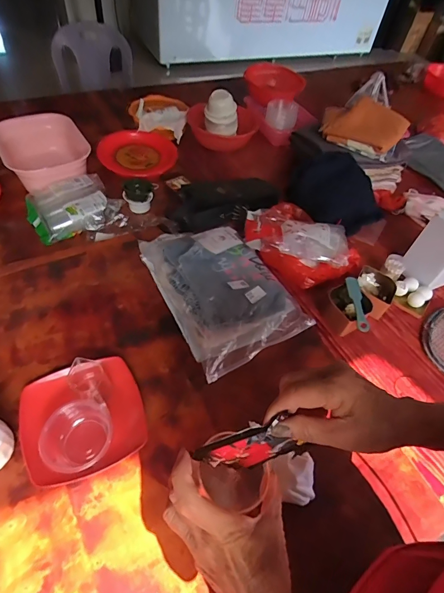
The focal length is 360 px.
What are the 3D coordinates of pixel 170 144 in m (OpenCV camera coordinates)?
(-0.172, -0.513, 1.203)

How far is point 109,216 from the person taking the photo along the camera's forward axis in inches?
40.08

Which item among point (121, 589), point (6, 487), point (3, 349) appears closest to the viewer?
point (121, 589)

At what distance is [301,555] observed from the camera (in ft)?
1.90

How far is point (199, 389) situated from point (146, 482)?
188 millimetres

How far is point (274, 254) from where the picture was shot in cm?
88.9

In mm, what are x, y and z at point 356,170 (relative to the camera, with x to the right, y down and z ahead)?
(404, -379, 1071)

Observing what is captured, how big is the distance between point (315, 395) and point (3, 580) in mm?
567

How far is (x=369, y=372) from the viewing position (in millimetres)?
803

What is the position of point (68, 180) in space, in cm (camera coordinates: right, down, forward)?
(-44.0, -33.4, 102.4)

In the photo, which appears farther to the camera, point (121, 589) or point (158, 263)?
point (158, 263)

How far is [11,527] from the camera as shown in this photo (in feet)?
1.82

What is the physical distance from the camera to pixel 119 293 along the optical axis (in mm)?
851

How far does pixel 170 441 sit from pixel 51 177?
2.664 feet

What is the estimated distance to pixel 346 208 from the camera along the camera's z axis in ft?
3.50

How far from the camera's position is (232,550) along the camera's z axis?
0.886ft

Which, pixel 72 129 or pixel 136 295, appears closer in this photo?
pixel 136 295

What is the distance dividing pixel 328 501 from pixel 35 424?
0.53 meters

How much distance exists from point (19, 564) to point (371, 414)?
1.894ft

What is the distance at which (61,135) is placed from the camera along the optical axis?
1123 mm

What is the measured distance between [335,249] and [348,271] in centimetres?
7.8

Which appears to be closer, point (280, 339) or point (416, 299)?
point (280, 339)

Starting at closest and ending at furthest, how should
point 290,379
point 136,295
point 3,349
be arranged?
1. point 290,379
2. point 3,349
3. point 136,295
